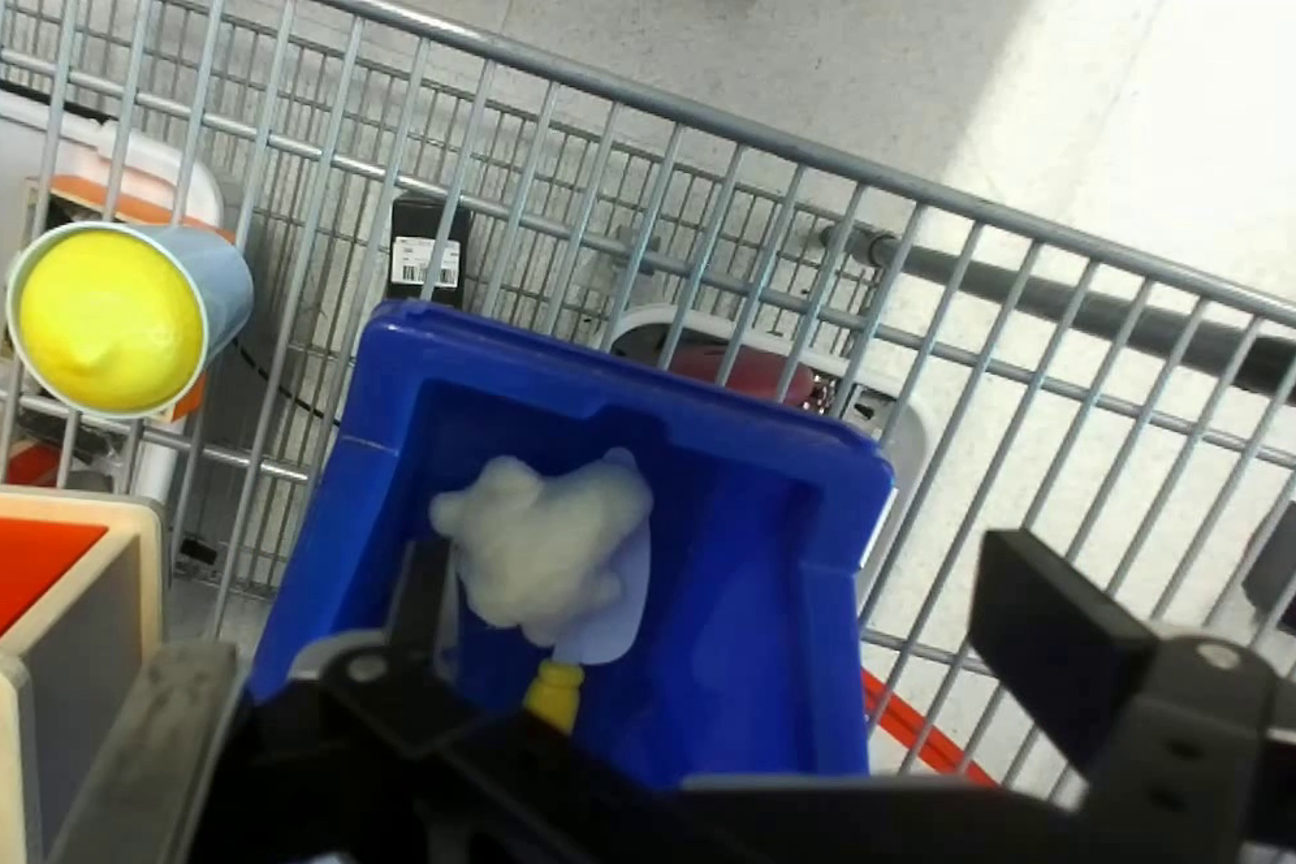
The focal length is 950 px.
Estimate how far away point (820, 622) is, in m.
0.24
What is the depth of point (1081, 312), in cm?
57.0
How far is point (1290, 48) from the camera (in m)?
0.98
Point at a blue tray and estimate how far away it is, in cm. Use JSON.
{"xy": [730, 691], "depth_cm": 27.2}
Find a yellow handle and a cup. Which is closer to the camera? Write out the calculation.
Yellow handle: pixel (556, 687), depth ≈ 32.4 cm
Cup: pixel (128, 297), depth ≈ 22.4 cm
Comparison: 22.4 < 32.4
Closer to the camera: cup
